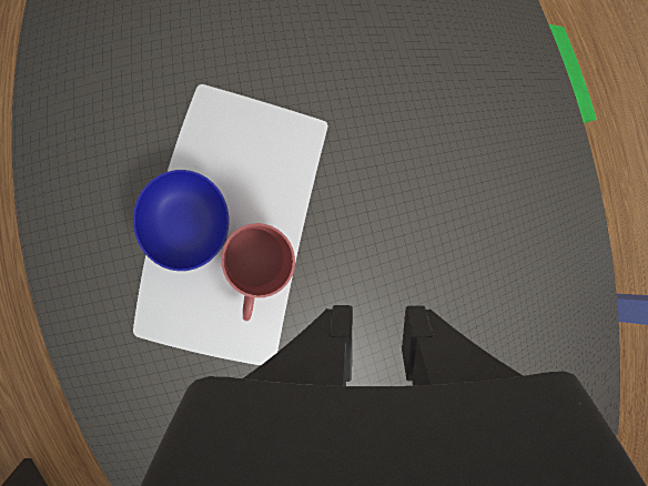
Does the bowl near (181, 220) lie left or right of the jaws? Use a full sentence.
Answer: To line up with the bowl near (181, 220), the gripper must shift left.
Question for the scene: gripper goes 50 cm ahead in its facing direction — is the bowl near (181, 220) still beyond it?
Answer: no
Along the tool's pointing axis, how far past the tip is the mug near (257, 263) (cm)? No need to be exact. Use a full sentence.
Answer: Only counting the approach direction, the mug near (257, 263) is forward of the fingertip plane by 33 cm.
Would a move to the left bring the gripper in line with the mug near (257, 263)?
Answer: yes
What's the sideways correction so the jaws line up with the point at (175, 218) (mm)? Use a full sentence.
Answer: The left-right offset of the point at (175, 218) with respect to the end effector is 257 mm to the left.
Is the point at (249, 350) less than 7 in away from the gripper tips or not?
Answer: no
